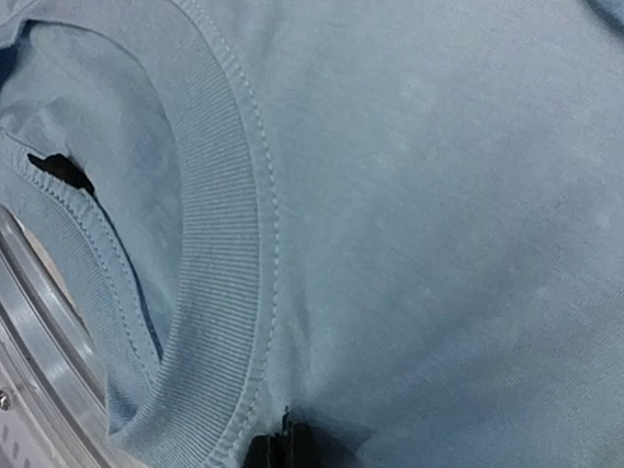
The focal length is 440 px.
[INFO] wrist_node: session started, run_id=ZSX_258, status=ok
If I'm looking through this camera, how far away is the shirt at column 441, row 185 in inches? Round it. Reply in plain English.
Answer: Close to 3 in.
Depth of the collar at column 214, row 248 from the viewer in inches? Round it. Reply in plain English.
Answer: Estimated at 4 in.
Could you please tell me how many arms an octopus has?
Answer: An octopus has eight arms.
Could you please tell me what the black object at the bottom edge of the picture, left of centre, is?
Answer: The tips of a gripper
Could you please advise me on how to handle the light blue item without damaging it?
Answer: Hold it gently and avoid tugging hard on the ribbed edge, so that it doesn't stretch.
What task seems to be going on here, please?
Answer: Handling a T-shirt
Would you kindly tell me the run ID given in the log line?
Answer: The run ID is ZSX_258.
